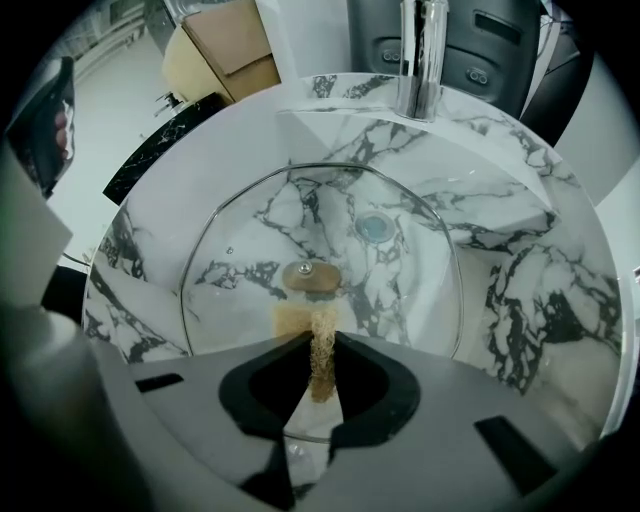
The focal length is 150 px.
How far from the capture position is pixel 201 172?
0.152 metres

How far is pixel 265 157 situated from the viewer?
21.8 cm

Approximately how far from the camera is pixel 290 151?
0.780ft

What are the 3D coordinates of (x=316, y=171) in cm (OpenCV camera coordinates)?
(-1.0, -15.5, 25.2)

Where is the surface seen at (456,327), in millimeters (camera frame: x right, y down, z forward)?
(164, 86, 139)

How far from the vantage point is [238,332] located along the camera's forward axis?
0.569ft

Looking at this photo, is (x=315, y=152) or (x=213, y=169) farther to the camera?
(x=315, y=152)

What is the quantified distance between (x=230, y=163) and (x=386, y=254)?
255 mm

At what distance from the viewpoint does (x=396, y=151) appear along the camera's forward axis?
140mm

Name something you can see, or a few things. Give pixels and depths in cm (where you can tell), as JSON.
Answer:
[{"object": "chrome tap", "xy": [420, 61]}, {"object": "drain", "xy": [377, 227], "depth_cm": 21.2}, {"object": "lid", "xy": [400, 301], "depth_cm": 16.5}, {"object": "brown knob", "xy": [311, 277], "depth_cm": 16.2}]

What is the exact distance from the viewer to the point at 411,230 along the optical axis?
0.202 meters

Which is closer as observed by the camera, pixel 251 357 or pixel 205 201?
pixel 251 357

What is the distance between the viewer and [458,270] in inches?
6.56

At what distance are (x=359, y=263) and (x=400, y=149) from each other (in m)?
0.144

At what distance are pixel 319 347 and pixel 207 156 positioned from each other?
0.248 metres

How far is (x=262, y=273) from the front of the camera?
0.674ft

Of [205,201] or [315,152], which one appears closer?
[205,201]

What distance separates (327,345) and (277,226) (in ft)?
0.643
